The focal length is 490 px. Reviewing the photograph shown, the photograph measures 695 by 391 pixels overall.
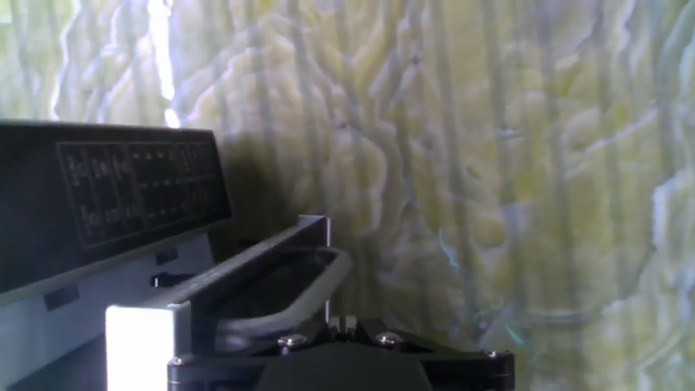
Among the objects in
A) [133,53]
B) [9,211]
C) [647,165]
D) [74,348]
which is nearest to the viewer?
[9,211]

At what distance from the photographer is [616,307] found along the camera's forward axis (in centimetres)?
39.6

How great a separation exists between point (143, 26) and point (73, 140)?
0.235 meters

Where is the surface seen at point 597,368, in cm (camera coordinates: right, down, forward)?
(20.2, 14.5, 40.3)

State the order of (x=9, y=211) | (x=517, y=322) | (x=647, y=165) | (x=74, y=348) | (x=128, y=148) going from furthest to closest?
(x=517, y=322)
(x=647, y=165)
(x=128, y=148)
(x=74, y=348)
(x=9, y=211)

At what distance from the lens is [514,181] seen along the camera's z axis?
1.324 ft

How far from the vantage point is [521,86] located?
0.396m

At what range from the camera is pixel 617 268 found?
0.394 meters

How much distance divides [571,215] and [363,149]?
0.179 metres

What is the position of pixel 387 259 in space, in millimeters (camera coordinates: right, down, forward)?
(32, 59, 430)

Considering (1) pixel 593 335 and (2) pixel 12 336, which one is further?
(1) pixel 593 335

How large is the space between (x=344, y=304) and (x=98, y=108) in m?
0.299

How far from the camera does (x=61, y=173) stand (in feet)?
0.817

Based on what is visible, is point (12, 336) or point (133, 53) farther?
point (133, 53)

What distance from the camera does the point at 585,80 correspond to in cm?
38.6

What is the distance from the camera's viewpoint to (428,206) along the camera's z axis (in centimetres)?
41.9

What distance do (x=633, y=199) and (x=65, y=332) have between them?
40.0 centimetres

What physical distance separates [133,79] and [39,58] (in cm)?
10.3

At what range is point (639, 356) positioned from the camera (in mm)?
396

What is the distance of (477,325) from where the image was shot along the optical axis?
0.419 metres

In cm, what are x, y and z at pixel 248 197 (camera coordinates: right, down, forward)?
(-9.4, 0.5, 45.0)

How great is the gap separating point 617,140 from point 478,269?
0.489ft

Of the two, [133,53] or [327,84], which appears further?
[133,53]
